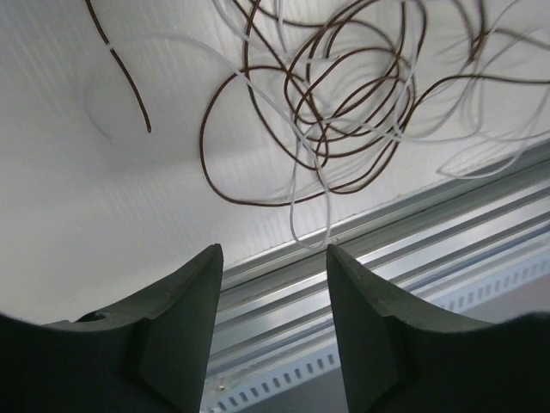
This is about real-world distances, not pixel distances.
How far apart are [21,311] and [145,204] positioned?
0.109 metres

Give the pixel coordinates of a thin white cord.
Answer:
(292,206)

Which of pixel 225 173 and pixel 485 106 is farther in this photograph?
pixel 485 106

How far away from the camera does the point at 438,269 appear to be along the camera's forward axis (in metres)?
0.305

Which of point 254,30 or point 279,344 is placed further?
point 279,344

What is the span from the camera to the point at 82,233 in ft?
0.649

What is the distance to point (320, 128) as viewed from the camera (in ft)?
0.673

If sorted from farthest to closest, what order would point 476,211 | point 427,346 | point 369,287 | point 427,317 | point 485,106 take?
1. point 476,211
2. point 485,106
3. point 369,287
4. point 427,317
5. point 427,346

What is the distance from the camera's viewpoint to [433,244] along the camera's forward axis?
0.939ft

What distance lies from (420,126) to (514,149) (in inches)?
3.74

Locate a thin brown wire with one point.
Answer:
[202,155]

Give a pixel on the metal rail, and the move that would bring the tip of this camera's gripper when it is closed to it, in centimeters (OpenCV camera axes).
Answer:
(413,232), offset (11.3, 0.0, 12.4)

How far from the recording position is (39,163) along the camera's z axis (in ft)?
0.568

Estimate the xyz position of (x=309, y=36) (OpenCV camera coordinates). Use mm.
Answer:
(18, -93, 179)

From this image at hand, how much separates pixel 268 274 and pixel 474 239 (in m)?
0.189

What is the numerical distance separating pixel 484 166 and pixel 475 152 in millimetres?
18

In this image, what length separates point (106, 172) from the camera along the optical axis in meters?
0.185

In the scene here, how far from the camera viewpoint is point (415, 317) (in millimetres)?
70

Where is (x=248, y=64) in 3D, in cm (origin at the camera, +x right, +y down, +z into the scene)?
(-1.5, -7.8, 17.8)

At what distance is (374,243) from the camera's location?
10.66 inches
